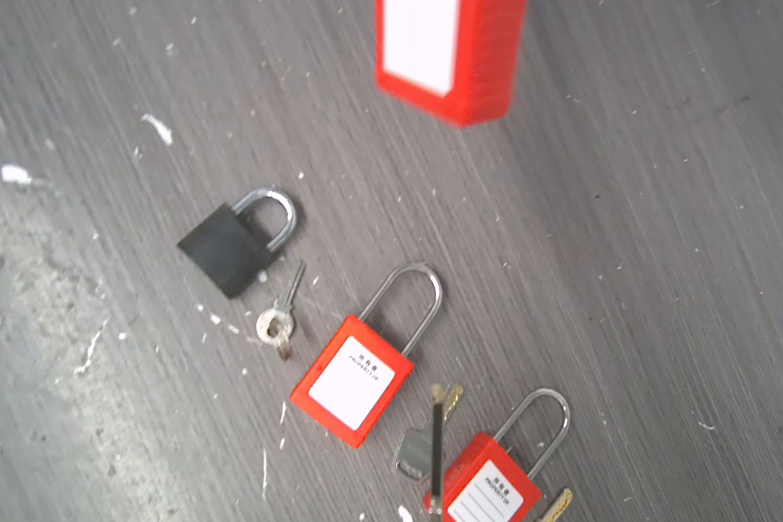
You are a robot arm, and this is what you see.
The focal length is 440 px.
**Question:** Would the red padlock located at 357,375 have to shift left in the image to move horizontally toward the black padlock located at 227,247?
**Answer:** Yes

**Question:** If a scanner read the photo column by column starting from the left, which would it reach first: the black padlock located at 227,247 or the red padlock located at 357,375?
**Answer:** The black padlock

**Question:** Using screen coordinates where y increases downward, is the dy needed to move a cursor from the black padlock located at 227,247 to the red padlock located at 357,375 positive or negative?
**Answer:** Positive

